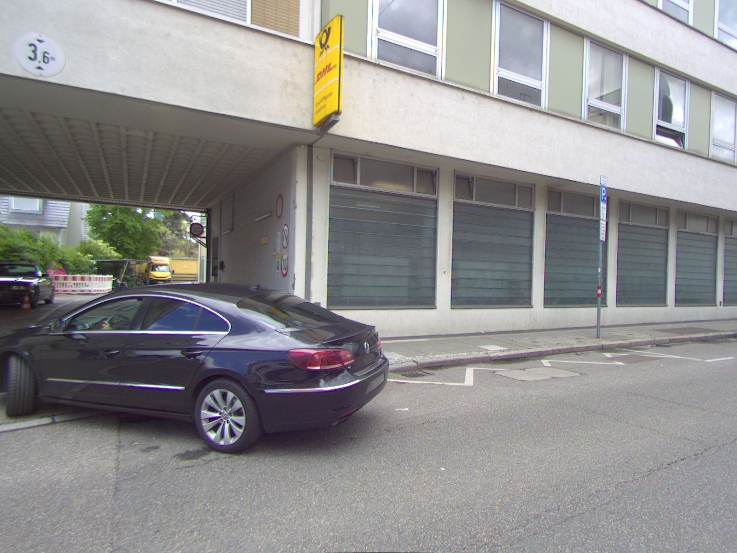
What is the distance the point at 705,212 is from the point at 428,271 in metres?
13.4

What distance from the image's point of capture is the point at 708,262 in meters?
17.4

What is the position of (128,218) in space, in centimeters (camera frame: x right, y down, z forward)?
(-2118, -491, 4080)

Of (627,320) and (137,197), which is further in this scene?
(137,197)

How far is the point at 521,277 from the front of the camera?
42.6 ft

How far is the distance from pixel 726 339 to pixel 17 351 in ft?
49.3

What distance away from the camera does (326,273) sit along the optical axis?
10.1 m

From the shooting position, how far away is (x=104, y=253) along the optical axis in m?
35.3

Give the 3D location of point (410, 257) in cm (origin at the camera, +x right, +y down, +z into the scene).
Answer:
(102, -45, 1107)

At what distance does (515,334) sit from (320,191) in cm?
568

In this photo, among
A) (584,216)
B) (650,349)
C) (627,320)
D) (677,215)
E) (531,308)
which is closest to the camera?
(650,349)

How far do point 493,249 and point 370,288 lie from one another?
12.7 feet

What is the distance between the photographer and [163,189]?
1653 cm

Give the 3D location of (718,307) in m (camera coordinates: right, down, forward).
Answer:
(14.08, 1.18, 17.78)

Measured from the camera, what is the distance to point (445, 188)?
448 inches

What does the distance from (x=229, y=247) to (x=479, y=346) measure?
9.93 m

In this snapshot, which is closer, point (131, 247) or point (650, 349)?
point (650, 349)

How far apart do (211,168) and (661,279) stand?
15.5m

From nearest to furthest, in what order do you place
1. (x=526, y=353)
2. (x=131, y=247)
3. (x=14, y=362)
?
(x=14, y=362) → (x=526, y=353) → (x=131, y=247)

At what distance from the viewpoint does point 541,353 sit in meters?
9.40

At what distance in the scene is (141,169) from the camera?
13.1 m

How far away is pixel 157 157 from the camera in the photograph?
11.9 m
